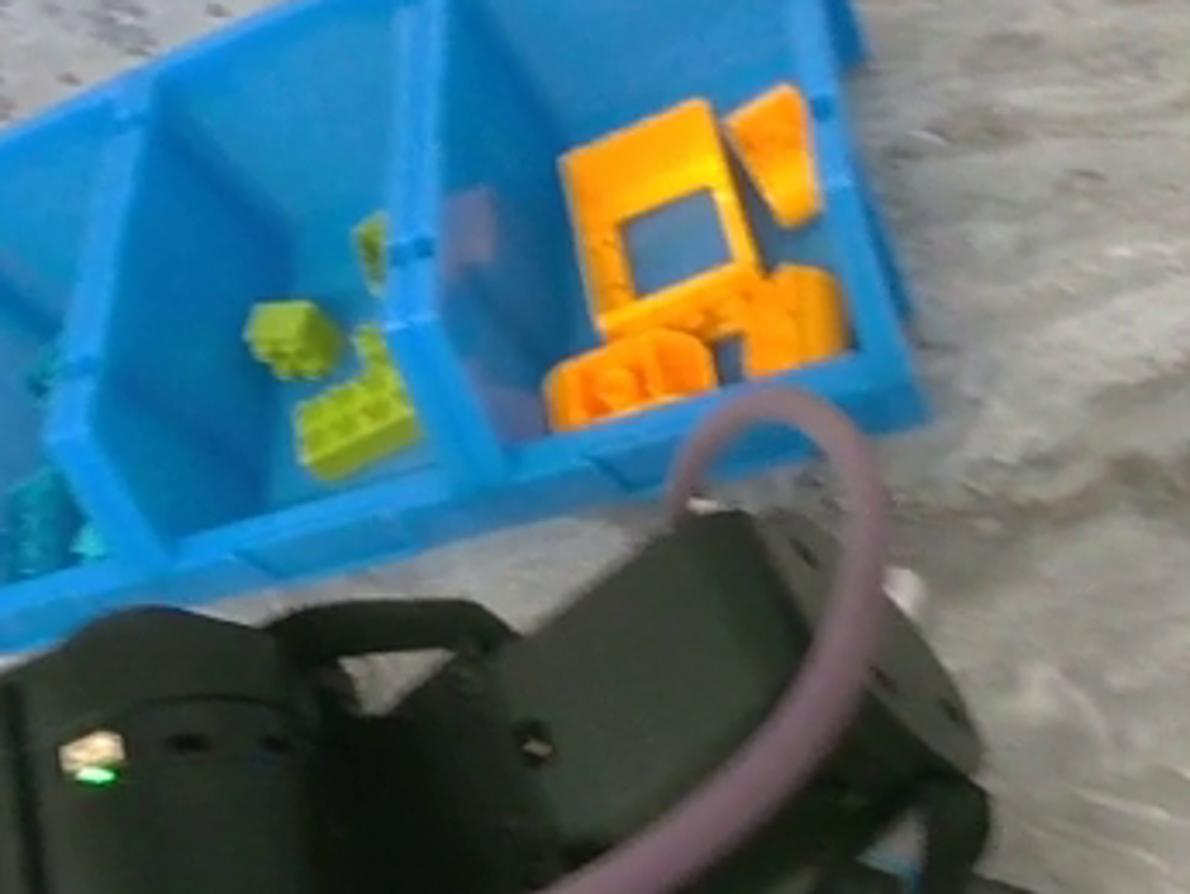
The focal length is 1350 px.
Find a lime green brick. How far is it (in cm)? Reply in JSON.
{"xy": [294, 339], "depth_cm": 60.5}
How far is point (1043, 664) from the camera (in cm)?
41.6
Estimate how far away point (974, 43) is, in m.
0.540
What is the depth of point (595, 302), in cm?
52.9
